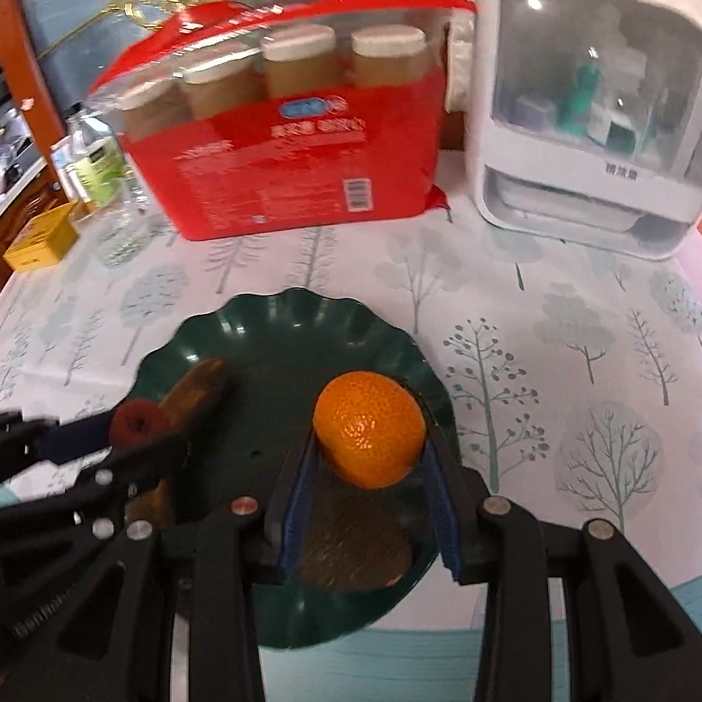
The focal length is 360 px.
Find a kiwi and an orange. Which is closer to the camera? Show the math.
Kiwi: pixel (353, 551), depth ≈ 13.8 cm
Orange: pixel (369, 428), depth ≈ 10.6 cm
Depths: 10.6 < 13.8
Closer: orange
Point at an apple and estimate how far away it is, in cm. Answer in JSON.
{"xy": [137, 419], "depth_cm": 13.0}
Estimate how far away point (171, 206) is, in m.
0.297
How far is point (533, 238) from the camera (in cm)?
31.1
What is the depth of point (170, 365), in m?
0.238
